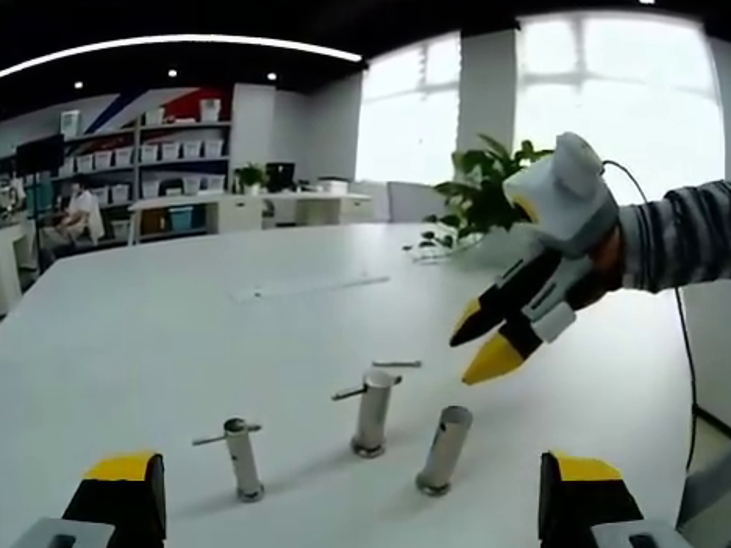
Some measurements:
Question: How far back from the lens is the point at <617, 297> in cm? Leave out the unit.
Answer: 72.5

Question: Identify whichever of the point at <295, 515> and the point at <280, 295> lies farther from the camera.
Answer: point at <280, 295>

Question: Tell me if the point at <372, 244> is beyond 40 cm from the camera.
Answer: Yep.

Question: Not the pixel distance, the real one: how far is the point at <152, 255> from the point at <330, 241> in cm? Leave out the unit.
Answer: 50.2

